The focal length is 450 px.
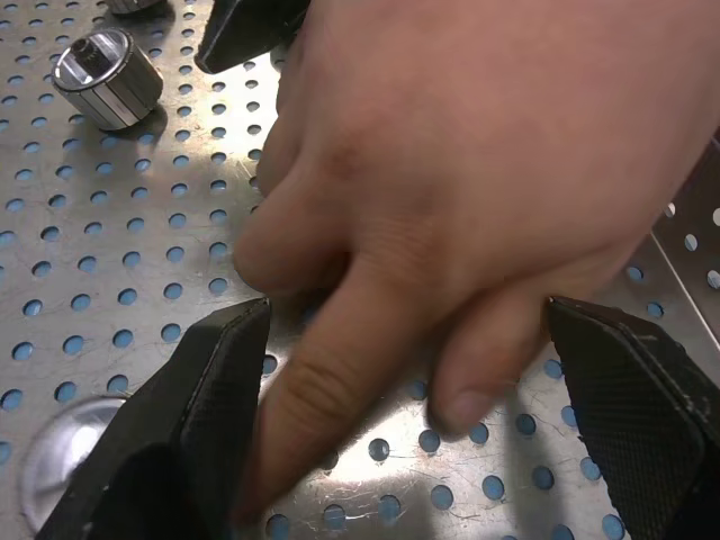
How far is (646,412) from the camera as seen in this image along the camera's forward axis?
68mm

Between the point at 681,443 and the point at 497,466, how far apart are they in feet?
0.20

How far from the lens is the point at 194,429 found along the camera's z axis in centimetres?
6.2

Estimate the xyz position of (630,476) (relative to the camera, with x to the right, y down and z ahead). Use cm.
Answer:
(4.4, 3.3, 7.1)

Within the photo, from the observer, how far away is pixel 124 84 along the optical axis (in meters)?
0.17

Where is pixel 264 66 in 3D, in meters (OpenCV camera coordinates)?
(-0.044, -0.093, 0.199)

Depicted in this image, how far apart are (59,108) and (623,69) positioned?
0.686ft

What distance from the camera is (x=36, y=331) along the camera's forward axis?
134 mm

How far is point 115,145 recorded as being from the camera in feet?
0.57

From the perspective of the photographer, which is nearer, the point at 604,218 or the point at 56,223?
the point at 604,218

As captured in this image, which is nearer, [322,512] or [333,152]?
[333,152]

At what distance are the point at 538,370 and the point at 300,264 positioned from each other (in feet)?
0.24

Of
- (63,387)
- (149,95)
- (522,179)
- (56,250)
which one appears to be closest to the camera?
(522,179)

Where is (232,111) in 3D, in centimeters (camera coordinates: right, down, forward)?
(-5.4, -6.8, 18.5)

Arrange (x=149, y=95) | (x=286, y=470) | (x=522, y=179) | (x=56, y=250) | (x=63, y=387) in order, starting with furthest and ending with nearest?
(x=149, y=95) → (x=56, y=250) → (x=63, y=387) → (x=286, y=470) → (x=522, y=179)

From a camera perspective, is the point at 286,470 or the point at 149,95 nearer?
the point at 286,470

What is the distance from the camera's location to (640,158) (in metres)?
0.08

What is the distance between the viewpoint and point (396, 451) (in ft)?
0.38

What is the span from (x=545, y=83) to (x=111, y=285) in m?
0.14

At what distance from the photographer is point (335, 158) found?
83 mm

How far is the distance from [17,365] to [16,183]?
0.247ft

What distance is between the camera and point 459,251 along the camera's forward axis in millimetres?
83

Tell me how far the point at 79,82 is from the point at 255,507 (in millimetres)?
162
